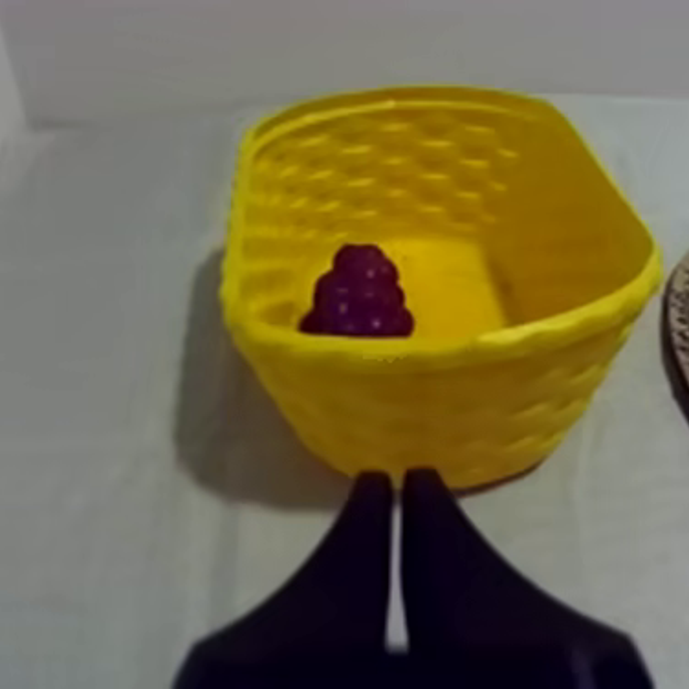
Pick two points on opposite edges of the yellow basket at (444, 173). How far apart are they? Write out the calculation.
Actual size ≈ 17.6 cm
Opposite edges: (226, 258), (641, 309)
Apparent size = sqrt((641 - 226)^2 + (309 - 258)^2) = 418 px
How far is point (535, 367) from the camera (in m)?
0.271
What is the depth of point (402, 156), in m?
0.450
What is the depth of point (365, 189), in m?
0.459
